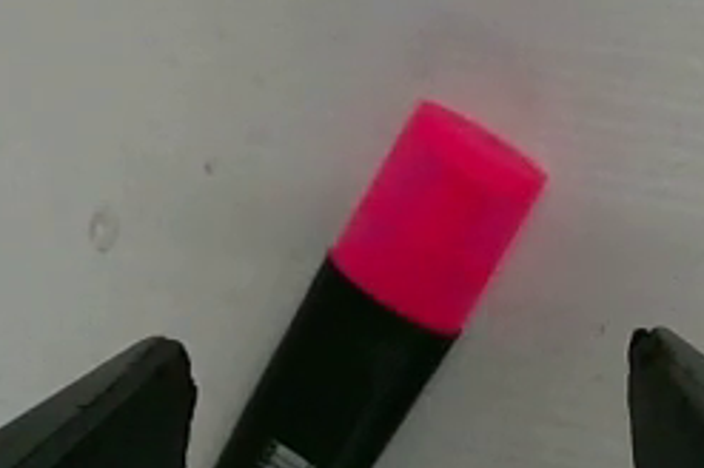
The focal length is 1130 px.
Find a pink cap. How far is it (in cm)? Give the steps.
Position in the image: (437, 218)
Edges: (387, 304), (489, 132)
Apparent size = √((489 - 387)² + (304 - 132)²) = 200 px
Real size ≈ 3.3 cm
Depth = focal length × real size / apparent size = 1130 × 3.3 / 200 = 18.6 cm
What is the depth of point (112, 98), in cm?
21.4
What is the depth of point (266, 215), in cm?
21.1
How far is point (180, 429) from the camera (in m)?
0.14
